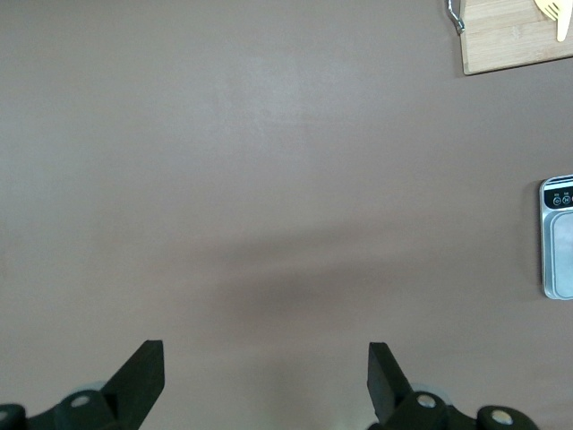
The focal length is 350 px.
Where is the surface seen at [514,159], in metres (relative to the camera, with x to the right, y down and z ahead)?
(0.358, -0.095, 0.548)

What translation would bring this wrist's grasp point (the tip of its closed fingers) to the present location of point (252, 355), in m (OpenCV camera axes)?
(-0.055, 0.177, 0.444)

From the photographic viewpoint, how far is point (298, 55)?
52.3cm

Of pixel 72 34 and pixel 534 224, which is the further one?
pixel 534 224

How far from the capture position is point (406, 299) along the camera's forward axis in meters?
0.589

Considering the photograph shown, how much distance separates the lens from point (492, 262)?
1.892ft

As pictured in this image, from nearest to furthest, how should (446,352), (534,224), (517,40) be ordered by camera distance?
(517,40) < (534,224) < (446,352)

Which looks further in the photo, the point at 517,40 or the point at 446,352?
the point at 446,352

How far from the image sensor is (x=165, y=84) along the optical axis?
531 mm

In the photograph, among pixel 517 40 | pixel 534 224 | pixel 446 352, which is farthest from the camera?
pixel 446 352

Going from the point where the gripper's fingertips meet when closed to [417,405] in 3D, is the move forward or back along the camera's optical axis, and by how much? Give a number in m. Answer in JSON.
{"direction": "back", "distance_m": 0.062}

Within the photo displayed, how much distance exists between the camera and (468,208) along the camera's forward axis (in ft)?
1.843

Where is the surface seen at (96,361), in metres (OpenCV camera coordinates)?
(-0.344, 0.254, 0.612)

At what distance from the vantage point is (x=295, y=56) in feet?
1.719

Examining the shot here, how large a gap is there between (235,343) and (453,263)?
39.5 cm

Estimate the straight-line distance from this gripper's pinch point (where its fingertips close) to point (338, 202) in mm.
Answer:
417

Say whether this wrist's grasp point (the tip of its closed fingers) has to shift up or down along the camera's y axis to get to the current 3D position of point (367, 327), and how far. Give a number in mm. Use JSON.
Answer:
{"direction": "down", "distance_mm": 125}

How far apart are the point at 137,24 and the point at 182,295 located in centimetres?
43.1

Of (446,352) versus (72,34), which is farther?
(446,352)

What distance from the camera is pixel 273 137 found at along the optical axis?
0.544 meters

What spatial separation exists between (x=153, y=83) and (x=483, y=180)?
542 millimetres

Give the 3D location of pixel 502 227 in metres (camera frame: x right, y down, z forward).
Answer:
(0.351, 0.013, 0.566)

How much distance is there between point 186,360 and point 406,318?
0.391 meters

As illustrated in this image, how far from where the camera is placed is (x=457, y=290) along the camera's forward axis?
586 mm

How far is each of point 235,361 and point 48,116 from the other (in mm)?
504

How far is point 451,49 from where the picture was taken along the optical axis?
521mm

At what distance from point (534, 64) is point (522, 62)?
0.074 ft
